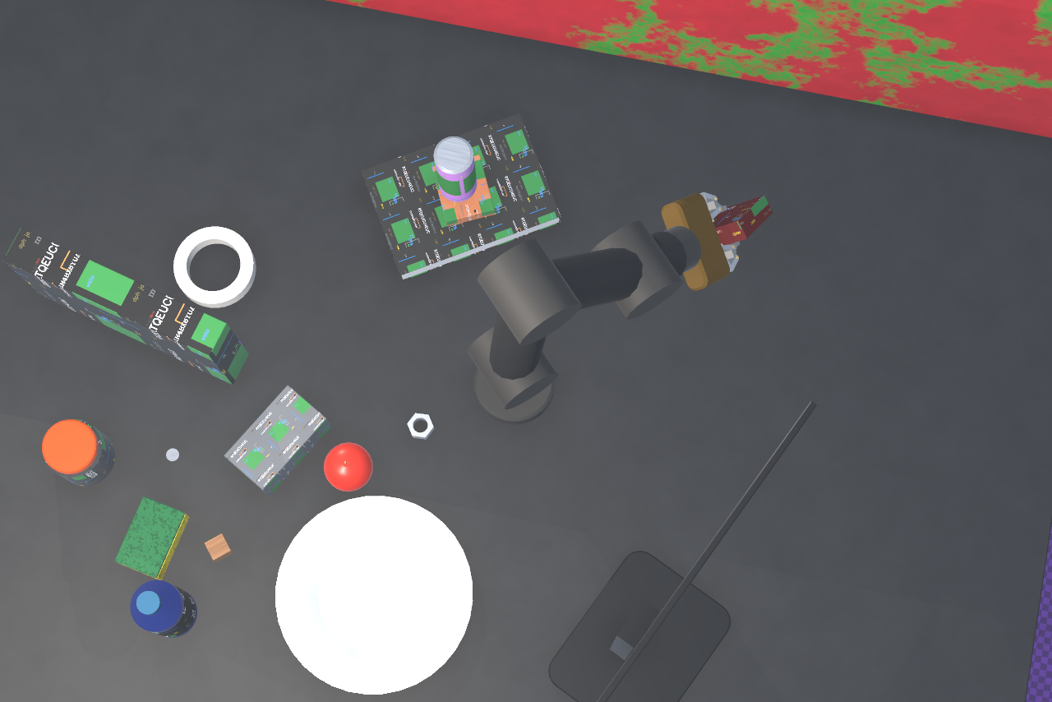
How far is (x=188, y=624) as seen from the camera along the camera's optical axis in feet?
8.245

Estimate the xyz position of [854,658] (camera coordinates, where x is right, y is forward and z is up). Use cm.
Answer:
(44.3, 252.5, -41.5)

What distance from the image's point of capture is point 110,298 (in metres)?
2.452

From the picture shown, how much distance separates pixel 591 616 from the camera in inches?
99.67

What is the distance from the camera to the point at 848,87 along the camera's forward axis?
265.5cm

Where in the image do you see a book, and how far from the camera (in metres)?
[422, 210], 2.636 metres

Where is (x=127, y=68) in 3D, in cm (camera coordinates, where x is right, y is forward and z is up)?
(-57.8, 272.1, 41.0)

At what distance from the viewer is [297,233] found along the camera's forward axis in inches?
104.87

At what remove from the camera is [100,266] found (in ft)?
8.075

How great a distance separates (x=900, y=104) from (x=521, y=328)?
837mm

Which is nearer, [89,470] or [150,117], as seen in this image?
[89,470]

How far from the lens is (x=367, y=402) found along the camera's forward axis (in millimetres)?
2609

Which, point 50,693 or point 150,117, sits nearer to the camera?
point 50,693

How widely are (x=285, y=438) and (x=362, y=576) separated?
0.215 m

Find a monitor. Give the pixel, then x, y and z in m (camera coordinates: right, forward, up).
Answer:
(673,639), at (0.199, 2.524, -0.389)

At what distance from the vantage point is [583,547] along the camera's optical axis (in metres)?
2.562

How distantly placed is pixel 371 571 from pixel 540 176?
60.1 centimetres

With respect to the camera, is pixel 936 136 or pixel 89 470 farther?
pixel 936 136

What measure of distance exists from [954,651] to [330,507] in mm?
867
